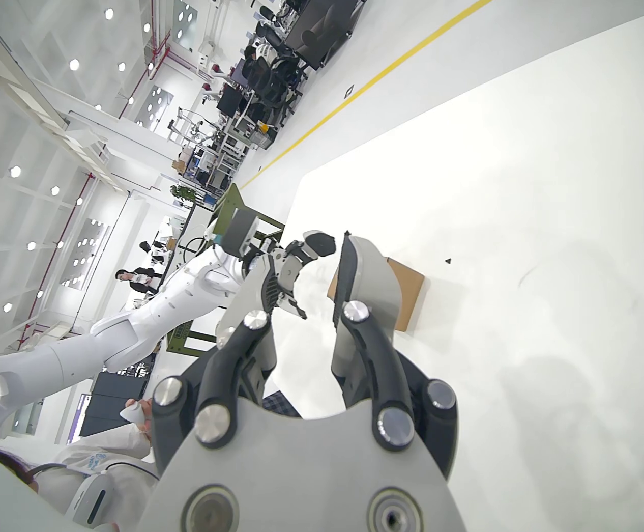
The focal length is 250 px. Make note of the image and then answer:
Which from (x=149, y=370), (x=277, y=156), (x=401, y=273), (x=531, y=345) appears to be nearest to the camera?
(x=531, y=345)

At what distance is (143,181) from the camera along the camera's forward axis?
5.528 metres

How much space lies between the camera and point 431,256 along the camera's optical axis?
0.341 m

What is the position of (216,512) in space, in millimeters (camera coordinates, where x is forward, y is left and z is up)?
(43, 20, -47)

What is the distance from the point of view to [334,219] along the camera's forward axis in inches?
22.85

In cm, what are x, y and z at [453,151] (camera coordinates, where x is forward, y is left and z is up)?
(35.6, -20.0, 17.4)

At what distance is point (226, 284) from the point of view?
1.446ft

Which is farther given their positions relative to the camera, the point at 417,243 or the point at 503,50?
the point at 503,50

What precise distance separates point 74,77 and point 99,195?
2453 mm

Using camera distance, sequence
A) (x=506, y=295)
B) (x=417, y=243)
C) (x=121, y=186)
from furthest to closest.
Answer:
(x=121, y=186)
(x=417, y=243)
(x=506, y=295)

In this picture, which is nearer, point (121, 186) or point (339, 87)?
point (339, 87)

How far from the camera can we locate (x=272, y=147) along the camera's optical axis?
3772 mm

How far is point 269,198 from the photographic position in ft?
10.313

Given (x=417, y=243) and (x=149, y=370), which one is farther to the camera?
(x=149, y=370)

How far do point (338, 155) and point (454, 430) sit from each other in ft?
7.060

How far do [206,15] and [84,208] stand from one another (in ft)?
16.426

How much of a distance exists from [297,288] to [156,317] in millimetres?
307

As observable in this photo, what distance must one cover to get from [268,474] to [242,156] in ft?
19.870

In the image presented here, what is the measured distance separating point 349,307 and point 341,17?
3.525 m

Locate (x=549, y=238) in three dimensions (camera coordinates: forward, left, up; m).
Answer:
(0.232, -0.228, 0.027)

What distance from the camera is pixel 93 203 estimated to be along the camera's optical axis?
17.030 feet

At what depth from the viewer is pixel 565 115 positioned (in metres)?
0.241

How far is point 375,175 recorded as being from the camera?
1.641 ft
